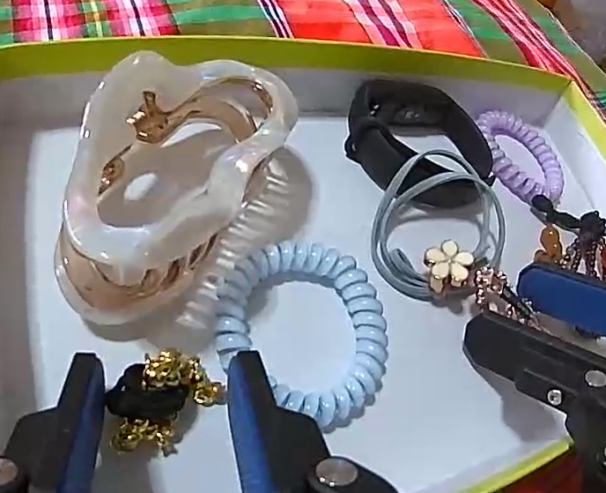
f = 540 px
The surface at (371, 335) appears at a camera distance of 6 inches.
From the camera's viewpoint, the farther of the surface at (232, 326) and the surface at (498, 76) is the surface at (498, 76).
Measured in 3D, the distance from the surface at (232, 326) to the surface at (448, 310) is 3 inches.
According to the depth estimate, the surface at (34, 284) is 5 inches from the camera.
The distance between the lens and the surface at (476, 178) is 8 inches.
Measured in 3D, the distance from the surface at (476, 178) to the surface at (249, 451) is 6 inches.
